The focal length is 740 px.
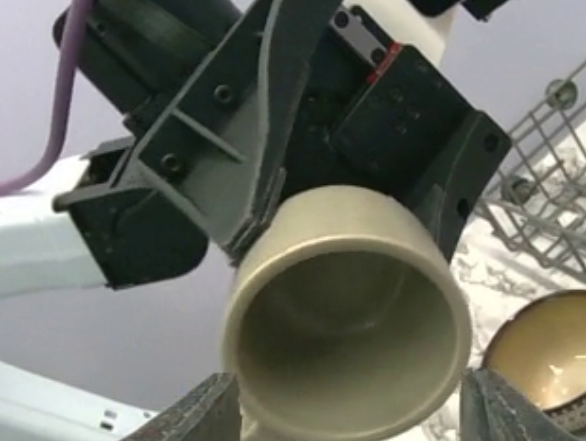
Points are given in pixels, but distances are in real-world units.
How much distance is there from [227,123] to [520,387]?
0.376m

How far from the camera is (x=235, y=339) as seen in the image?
0.635 ft

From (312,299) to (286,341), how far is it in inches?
0.61

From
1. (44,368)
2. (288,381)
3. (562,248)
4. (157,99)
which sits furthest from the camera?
(44,368)

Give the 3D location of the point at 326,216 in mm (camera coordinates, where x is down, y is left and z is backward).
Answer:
(-1, -9, -190)

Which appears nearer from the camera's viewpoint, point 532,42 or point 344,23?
point 344,23

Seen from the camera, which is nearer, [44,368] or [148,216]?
[148,216]

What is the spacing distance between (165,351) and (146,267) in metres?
0.446

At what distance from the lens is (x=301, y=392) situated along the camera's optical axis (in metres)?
0.211

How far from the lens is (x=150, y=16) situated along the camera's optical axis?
30.9 cm

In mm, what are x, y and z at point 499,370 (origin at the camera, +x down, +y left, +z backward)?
(113, -157, -544)

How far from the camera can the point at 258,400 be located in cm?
19.8

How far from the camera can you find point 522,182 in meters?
0.745

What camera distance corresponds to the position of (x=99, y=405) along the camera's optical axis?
511mm

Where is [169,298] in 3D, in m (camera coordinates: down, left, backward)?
(0.084, 0.130, -0.805)

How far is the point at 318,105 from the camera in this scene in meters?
0.297

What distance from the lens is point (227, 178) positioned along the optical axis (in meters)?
0.227

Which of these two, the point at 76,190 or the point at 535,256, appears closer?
the point at 76,190

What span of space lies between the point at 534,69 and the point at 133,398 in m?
0.578

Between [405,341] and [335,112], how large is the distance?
0.380 ft

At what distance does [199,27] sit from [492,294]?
0.458 metres

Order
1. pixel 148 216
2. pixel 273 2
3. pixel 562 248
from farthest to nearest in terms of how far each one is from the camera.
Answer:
pixel 562 248, pixel 148 216, pixel 273 2

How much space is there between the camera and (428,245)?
19.1 cm
